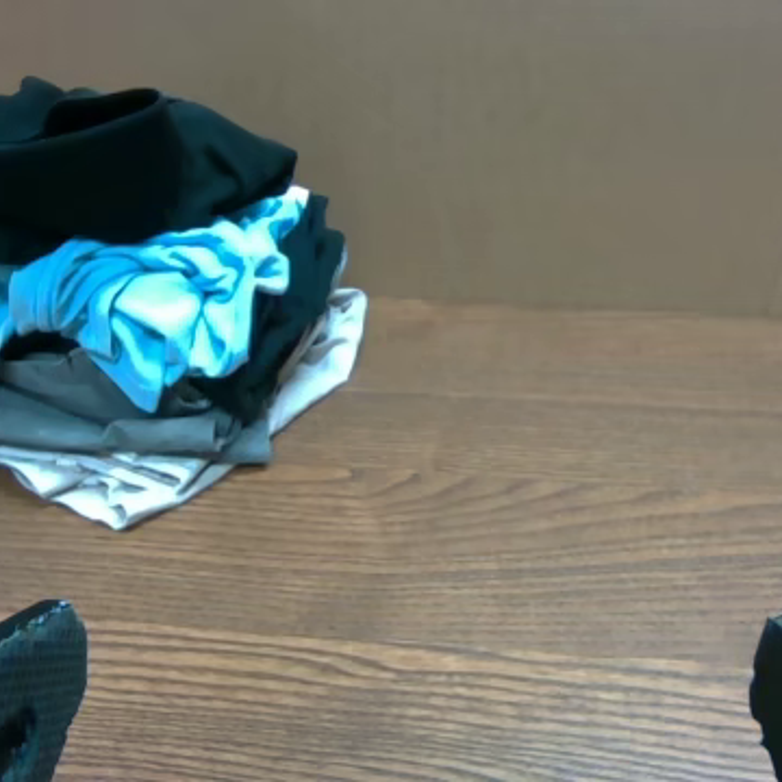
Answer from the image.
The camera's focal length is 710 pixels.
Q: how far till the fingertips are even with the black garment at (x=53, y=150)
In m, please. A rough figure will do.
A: 0.24 m.
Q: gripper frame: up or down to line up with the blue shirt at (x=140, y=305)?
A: In the gripper frame, the vertical direction toward the blue shirt at (x=140, y=305) is down.
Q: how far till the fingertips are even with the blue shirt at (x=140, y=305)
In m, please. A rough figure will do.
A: 0.25 m.
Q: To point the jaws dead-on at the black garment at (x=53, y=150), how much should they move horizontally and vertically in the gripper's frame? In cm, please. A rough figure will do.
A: It's 16 cm left and 3 cm up in the gripper's frame.
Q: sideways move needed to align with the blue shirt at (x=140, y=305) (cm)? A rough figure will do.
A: About 14 cm left.
